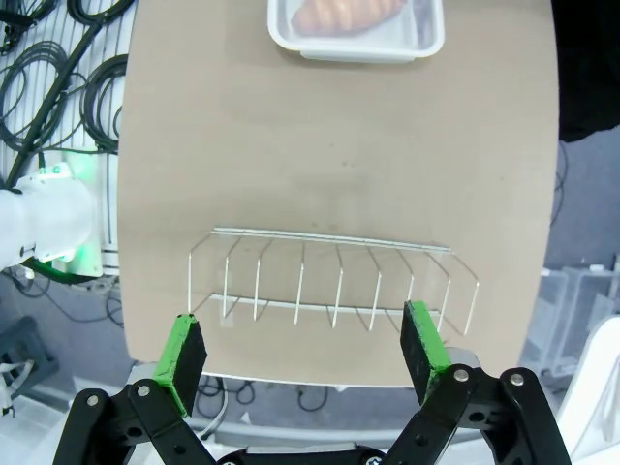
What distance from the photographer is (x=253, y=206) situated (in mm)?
421

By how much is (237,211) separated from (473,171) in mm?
297

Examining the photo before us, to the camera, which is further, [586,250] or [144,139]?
[586,250]

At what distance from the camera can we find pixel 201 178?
41.5 centimetres

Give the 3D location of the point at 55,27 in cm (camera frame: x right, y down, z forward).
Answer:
(-47.9, -39.3, 43.6)

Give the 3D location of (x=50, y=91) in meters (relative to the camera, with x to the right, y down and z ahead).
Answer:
(-0.437, -0.245, 0.430)

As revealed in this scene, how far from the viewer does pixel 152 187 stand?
0.417 m

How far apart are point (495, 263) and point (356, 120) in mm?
262

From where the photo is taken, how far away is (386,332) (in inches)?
17.56

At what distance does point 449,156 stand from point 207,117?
0.984 ft

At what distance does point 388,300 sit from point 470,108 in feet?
0.873

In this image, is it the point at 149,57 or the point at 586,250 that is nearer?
the point at 149,57

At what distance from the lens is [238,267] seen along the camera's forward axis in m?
0.435

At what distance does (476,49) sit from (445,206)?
0.213 m

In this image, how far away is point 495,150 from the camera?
39.9 centimetres

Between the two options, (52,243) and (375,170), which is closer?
(375,170)

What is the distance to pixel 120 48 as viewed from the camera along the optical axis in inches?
18.29

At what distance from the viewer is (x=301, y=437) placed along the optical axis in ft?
5.149

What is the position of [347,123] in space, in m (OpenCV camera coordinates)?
(0.039, -0.137, 0.401)

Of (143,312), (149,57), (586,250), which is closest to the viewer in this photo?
(149,57)

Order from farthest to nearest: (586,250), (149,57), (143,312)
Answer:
(586,250)
(143,312)
(149,57)

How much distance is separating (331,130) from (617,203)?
5.643 feet

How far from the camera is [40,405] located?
1461 millimetres
